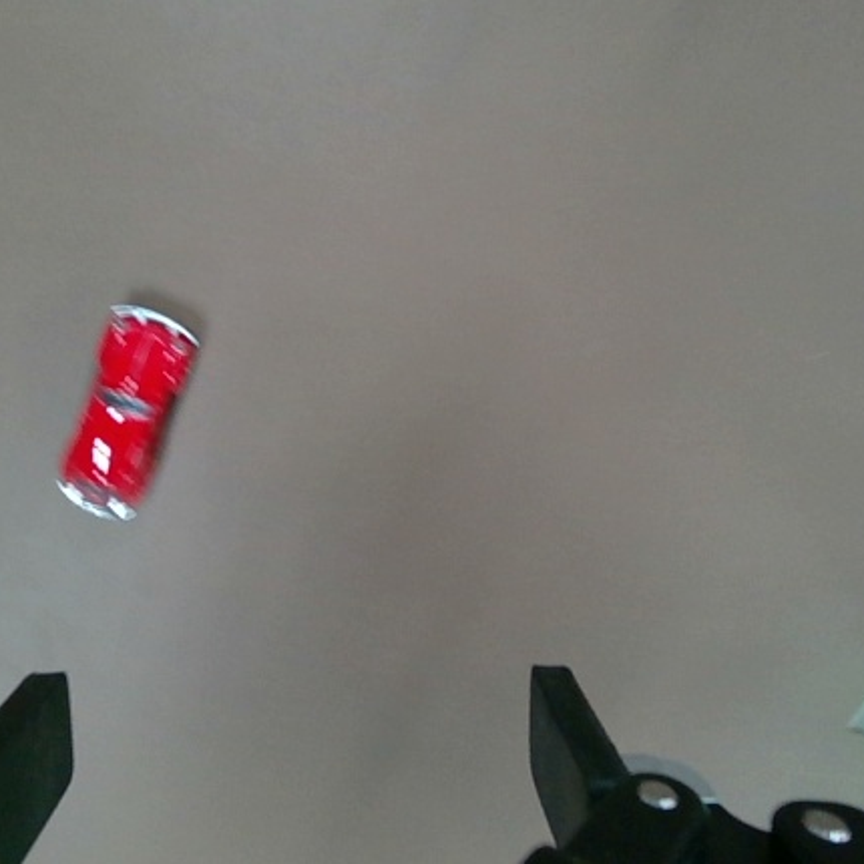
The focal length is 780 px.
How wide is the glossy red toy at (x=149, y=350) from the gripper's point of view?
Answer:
1.6 in
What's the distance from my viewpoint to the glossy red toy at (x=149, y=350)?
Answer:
15.4 in
